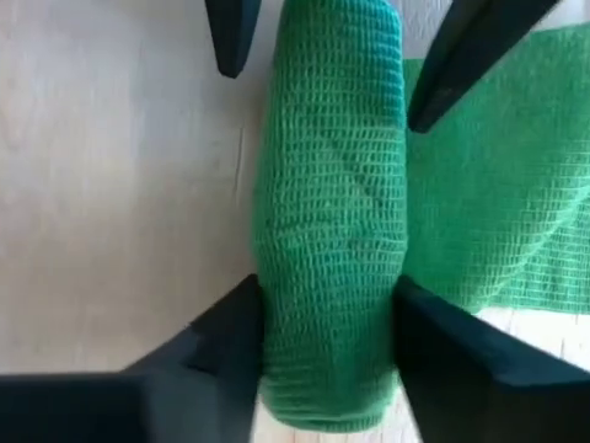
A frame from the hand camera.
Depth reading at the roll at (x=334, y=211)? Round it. 9 centimeters
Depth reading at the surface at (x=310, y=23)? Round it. 9 centimeters
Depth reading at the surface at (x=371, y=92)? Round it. 9 centimeters
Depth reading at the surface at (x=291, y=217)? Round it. 9 centimeters
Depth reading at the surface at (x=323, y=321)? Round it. 9 centimeters
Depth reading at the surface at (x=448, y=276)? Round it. 11 centimeters
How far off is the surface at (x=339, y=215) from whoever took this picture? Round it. 9 centimeters
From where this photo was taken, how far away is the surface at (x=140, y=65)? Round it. 10 centimeters
